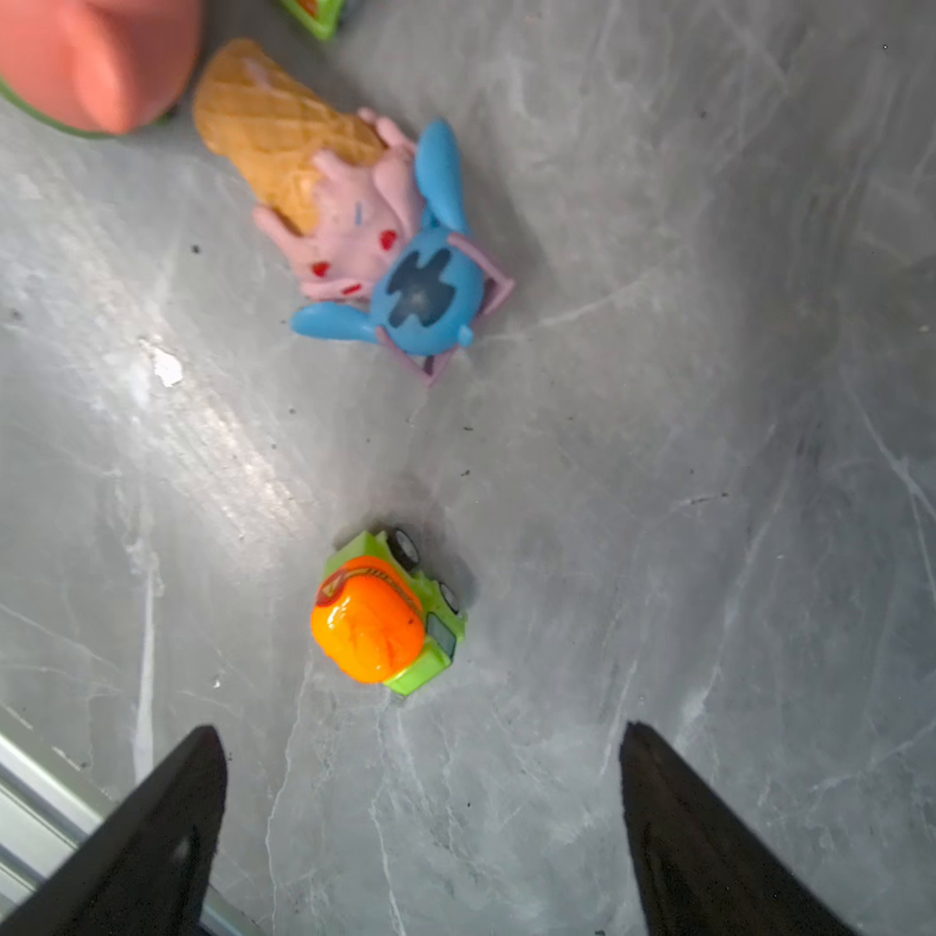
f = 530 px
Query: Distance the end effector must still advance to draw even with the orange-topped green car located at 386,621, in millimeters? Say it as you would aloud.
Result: forty-four millimetres
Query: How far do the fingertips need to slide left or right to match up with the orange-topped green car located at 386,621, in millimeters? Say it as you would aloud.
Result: eight millimetres left
